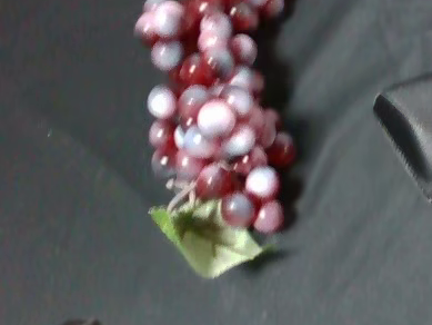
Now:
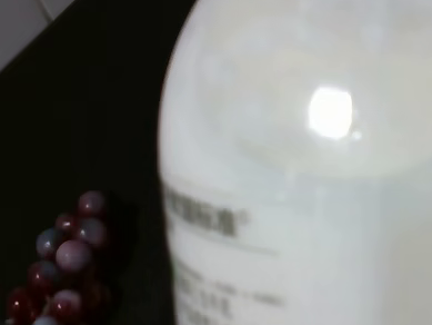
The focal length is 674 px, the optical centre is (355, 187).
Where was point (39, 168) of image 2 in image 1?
out of view
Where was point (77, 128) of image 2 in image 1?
out of view
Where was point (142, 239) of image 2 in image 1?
out of view
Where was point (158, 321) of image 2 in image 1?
[338, 2]
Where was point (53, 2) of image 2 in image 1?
out of view
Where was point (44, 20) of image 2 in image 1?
out of view
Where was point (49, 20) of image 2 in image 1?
out of view
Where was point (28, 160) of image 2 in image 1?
out of view
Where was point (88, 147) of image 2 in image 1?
out of view
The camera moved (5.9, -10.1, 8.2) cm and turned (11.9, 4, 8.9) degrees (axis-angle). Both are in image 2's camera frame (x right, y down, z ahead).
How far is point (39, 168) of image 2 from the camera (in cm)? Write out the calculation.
Match in image 1: out of view, so can't triangulate
Depth: about 46.7 cm
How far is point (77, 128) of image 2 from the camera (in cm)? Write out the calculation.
Match in image 1: out of view, so can't triangulate
Depth: about 48.4 cm
